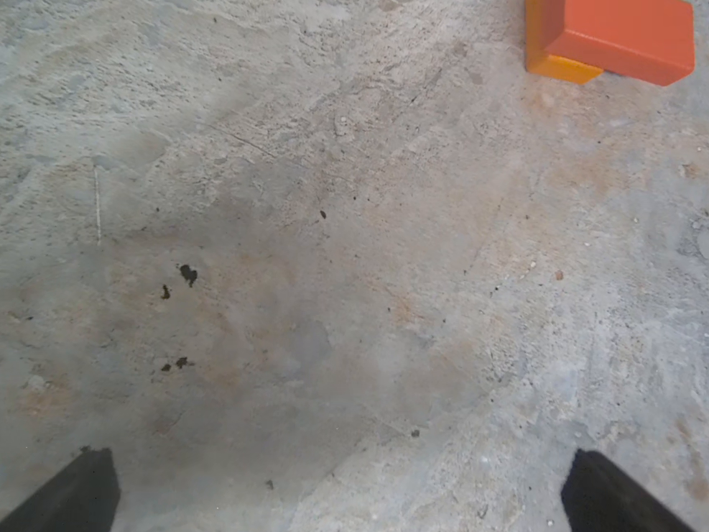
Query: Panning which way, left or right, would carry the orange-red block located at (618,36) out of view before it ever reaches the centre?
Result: Left
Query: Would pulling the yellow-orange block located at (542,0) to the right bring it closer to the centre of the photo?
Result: No
